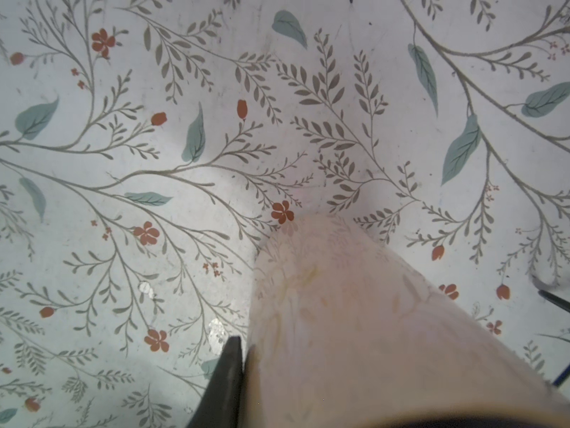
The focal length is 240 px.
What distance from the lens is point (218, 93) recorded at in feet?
0.46

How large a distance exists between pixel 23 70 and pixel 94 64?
4.3 centimetres

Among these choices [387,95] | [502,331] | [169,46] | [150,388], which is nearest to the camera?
[169,46]

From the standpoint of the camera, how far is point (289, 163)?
0.15 m

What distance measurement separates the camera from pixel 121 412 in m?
0.18

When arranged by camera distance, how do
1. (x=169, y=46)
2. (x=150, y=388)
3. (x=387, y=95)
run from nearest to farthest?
(x=169, y=46), (x=387, y=95), (x=150, y=388)

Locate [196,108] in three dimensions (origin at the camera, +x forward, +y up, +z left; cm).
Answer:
(14.0, 6.0, 5.5)

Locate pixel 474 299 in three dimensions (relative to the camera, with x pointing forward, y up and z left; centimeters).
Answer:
(18.8, -5.7, -13.3)

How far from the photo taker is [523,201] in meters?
0.18

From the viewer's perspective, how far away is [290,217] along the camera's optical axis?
0.16m

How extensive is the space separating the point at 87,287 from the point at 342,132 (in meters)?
0.20

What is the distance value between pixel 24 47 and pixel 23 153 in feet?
0.19

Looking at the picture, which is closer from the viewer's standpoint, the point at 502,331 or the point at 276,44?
the point at 276,44

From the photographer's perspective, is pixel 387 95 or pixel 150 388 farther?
pixel 150 388

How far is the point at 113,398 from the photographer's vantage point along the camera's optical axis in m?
0.17

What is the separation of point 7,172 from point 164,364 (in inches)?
6.40

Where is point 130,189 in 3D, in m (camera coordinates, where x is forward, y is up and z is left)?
(0.145, 0.015, 0.100)

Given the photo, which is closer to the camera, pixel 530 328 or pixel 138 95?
pixel 138 95

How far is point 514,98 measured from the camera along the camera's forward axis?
161 mm

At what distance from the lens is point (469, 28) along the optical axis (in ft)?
0.49

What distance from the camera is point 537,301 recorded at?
19.3cm

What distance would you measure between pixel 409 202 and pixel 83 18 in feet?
0.73

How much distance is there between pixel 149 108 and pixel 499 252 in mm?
246
